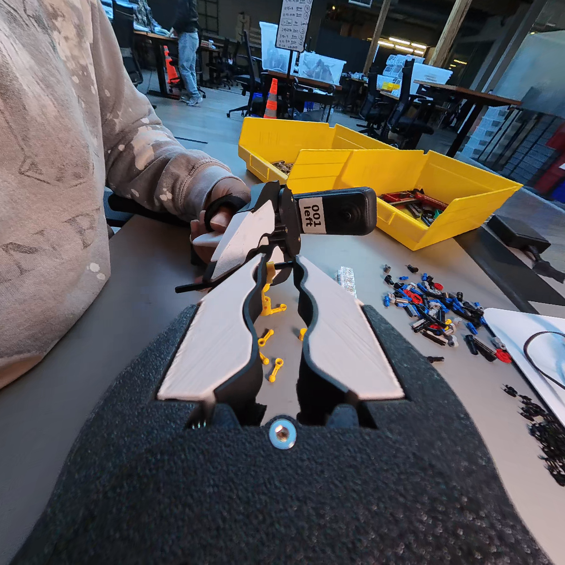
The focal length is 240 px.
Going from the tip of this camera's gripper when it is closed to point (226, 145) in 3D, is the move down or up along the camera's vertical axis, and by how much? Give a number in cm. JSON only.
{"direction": "up", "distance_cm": 37.5}

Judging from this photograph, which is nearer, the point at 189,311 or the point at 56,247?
the point at 189,311

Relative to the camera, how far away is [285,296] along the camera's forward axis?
286mm

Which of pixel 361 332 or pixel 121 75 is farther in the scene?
pixel 121 75

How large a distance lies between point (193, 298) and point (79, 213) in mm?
121

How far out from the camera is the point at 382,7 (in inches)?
196.55

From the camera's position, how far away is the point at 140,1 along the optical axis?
2943mm

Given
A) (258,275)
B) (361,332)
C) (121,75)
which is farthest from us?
(121,75)

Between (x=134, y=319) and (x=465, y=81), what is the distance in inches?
296.10

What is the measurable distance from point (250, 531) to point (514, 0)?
311.52 inches

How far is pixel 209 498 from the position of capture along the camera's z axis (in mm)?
43

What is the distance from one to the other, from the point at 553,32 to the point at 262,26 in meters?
4.790

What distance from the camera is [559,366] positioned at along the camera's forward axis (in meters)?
0.269

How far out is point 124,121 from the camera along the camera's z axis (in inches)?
11.04

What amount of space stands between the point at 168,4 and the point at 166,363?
18.158ft

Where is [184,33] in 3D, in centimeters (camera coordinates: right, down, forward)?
(-145.7, -371.3, 352.9)

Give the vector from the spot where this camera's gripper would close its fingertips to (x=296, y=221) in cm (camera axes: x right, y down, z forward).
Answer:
(1.5, -5.3, 10.8)

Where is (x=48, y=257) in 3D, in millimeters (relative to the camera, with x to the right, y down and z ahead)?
(-176, -19, 179)

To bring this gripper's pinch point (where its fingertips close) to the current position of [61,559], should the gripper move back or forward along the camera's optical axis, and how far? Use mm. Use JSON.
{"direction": "back", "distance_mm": 116}

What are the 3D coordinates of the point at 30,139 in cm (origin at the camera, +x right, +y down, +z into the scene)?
(-16.5, -9.4, 15.5)

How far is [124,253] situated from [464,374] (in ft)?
1.345

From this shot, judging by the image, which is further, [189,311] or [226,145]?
[226,145]

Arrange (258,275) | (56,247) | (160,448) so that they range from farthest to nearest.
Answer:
(56,247)
(258,275)
(160,448)

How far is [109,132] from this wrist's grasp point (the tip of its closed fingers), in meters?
0.287

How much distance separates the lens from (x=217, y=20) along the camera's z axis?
4967 millimetres

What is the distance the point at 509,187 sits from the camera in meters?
0.487

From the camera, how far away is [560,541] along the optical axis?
161mm
